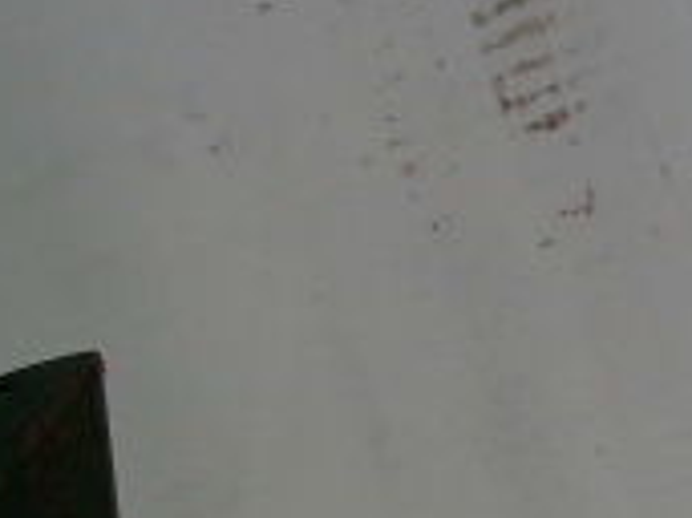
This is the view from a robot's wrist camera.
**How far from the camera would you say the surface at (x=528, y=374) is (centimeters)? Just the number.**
32.6

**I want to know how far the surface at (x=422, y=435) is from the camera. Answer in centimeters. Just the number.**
32.5

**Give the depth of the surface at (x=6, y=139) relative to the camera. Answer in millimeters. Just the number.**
330

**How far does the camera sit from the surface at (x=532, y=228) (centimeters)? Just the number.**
32.8

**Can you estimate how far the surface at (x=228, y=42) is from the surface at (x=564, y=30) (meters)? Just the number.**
0.123

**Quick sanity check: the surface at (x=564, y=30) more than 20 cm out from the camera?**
yes

